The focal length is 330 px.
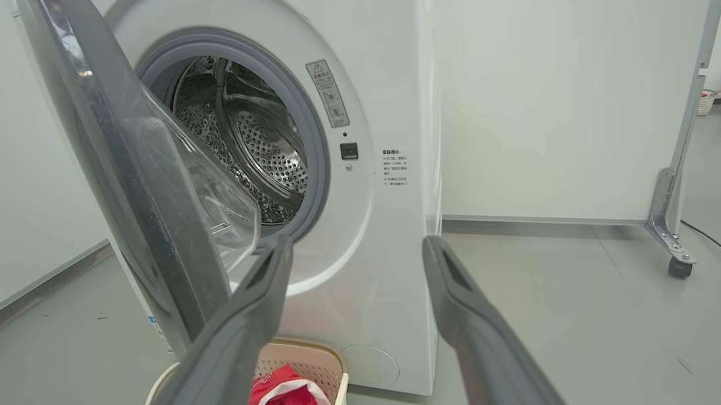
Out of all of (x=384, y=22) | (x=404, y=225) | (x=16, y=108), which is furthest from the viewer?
(x=16, y=108)

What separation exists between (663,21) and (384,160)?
820mm

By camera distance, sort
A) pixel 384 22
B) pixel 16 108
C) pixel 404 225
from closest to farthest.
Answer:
1. pixel 384 22
2. pixel 404 225
3. pixel 16 108

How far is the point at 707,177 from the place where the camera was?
1299mm

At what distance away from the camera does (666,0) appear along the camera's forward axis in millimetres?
739

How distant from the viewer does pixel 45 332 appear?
0.851 m

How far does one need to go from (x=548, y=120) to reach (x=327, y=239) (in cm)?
73.1

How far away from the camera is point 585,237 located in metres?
1.013

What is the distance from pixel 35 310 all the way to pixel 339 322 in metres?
1.098

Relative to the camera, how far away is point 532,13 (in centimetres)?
81.2

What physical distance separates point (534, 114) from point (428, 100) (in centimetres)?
65.4

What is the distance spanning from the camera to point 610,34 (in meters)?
0.793

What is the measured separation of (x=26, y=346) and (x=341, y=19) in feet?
3.780

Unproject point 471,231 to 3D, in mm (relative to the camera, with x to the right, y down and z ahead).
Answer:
(358, 97, 1119)

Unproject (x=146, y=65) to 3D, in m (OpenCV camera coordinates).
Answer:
(-0.272, -0.174, 0.409)

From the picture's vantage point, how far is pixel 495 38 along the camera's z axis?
0.852 metres

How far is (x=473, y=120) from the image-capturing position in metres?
0.950

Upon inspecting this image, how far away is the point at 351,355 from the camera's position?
558mm

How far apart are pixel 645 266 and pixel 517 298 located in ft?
1.180

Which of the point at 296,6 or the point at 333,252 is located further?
the point at 333,252

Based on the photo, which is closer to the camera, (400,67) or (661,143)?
(400,67)

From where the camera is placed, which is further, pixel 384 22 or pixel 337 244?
pixel 337 244

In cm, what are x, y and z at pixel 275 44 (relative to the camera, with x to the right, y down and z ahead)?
(-9.7, -17.9, 37.7)
